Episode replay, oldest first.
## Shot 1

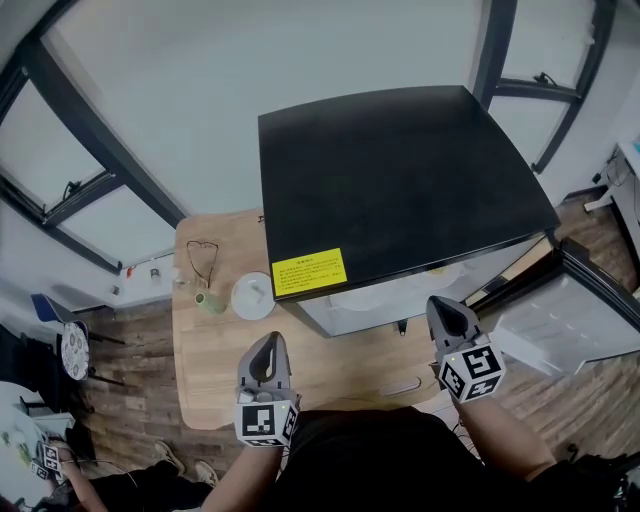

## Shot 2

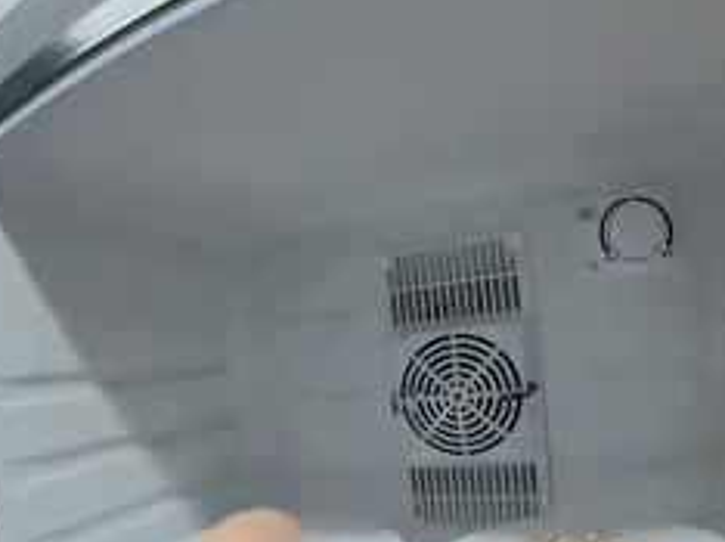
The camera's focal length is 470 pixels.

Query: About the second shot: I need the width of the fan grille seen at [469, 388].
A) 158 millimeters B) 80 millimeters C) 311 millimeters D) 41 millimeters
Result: B
